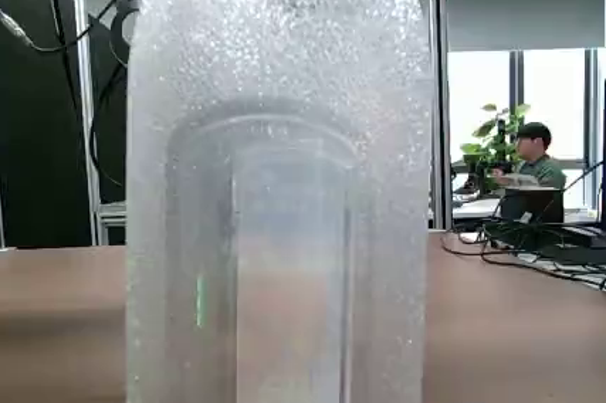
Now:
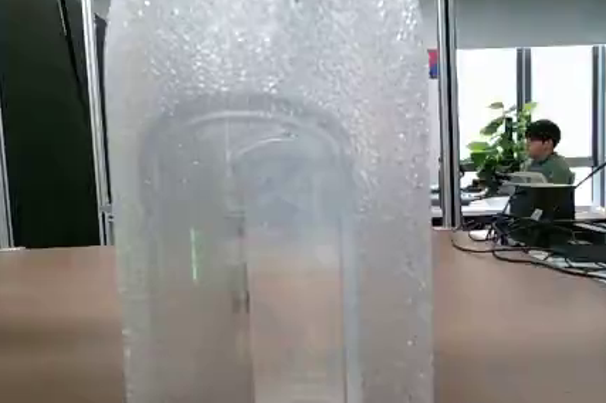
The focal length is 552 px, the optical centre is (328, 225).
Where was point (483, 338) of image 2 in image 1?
[468, 341]
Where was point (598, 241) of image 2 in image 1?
[585, 245]
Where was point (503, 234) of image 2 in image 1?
[492, 237]
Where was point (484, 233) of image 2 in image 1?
[474, 236]
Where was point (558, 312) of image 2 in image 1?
[544, 316]
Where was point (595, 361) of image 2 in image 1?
[577, 364]
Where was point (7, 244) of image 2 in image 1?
out of view
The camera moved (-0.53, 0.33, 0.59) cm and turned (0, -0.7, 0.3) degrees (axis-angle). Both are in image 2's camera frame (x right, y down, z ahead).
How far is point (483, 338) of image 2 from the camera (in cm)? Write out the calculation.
Match in image 1: (468, 341)
Lens distortion: small
With the camera's turn undone = (468, 341) rotated by (0, 0.7, -0.3) degrees = (476, 341)
Parallax in x = 476 - 483 = -7 px, too small to triangulate
Estimated depth ≈ 52.5 cm
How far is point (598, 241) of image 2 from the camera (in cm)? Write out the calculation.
Match in image 1: (585, 245)
Lens distortion: small
With the camera's turn undone = (585, 245) rotated by (0, 0.7, -0.3) degrees = (593, 244)
Parallax in x = 593 - 598 = -5 px, too small to triangulate
Estimated depth ≈ 94.3 cm
